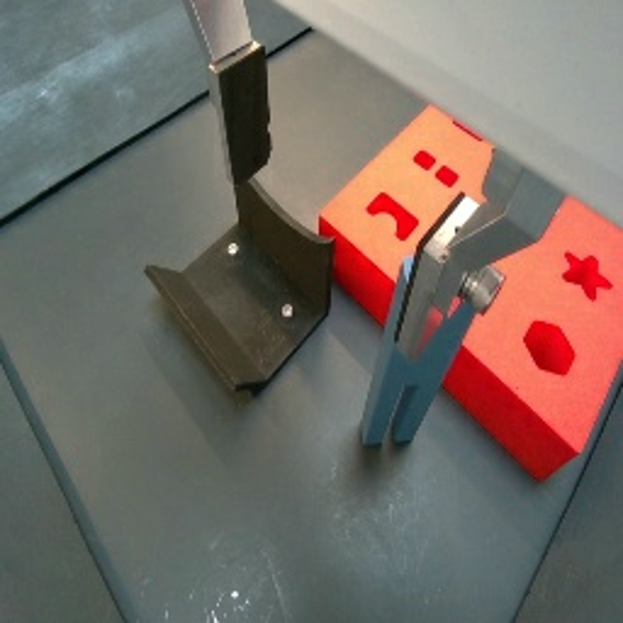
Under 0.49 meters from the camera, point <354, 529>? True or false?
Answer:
True.
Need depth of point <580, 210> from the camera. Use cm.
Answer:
Approximately 33.3 centimeters.
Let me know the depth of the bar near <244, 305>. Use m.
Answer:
Approximately 0.339 meters.
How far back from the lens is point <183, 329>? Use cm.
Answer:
Approximately 33.5 centimeters.
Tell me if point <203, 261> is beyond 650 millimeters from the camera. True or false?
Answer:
False.
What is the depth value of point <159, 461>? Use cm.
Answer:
Approximately 28.5 centimeters.
